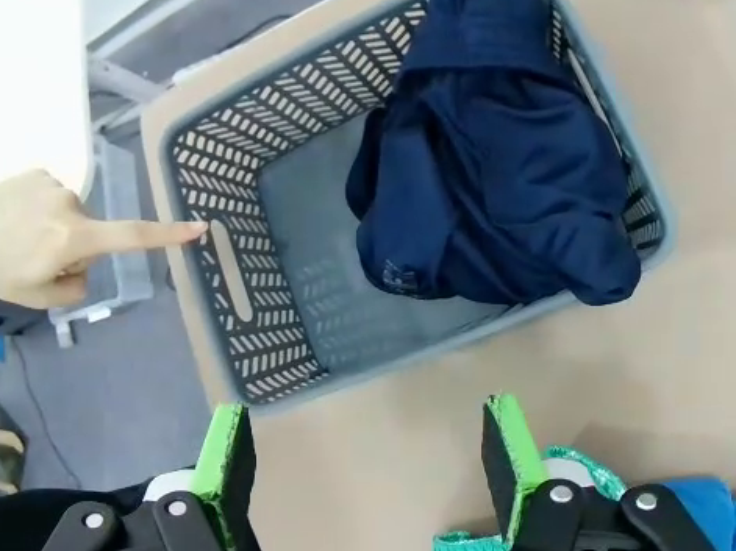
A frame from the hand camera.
Measured from the camera, the basket at 238,351 sits behind the navy bottoms at 502,141 by 0.071 metres.
Point 597,100 sits 0.322 metres from the camera.
Judging by eye, point 186,211 is 0.410 metres from the camera.
Ranking point 92,46 and point 518,186 by depth, the farther comes out as point 92,46.
From the viewpoint of this photo, point 571,174 is 0.307 metres away.
Relative to the camera, point 102,16 sits at a depth of 1.675 metres.
Along the camera's viewing axis, point 624,478 is 0.400 metres out.
The Euclidean distance from the navy bottoms at 502,141 to point 571,174 measures 0.047 metres.
